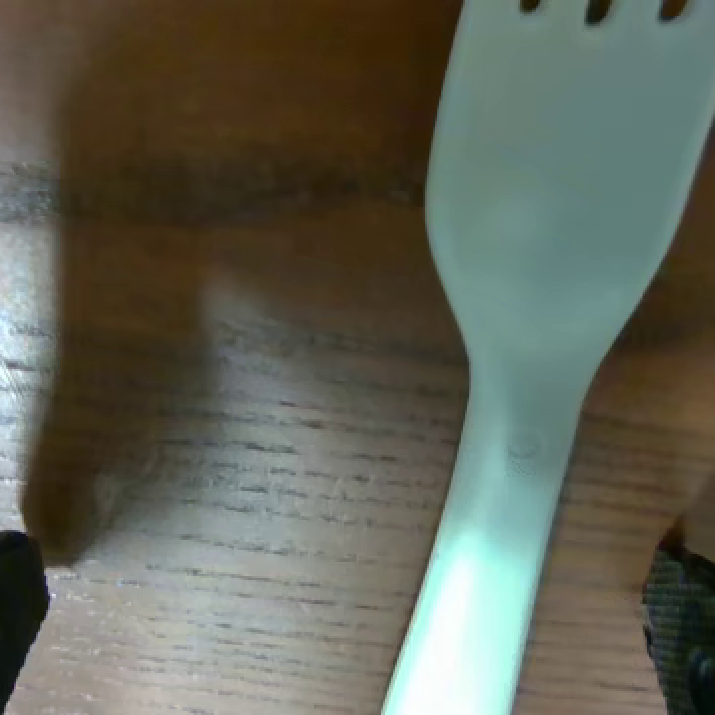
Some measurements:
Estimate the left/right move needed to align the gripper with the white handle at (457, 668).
Right by 1.9 centimeters
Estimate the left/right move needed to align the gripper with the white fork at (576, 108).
Right by 2.4 centimeters
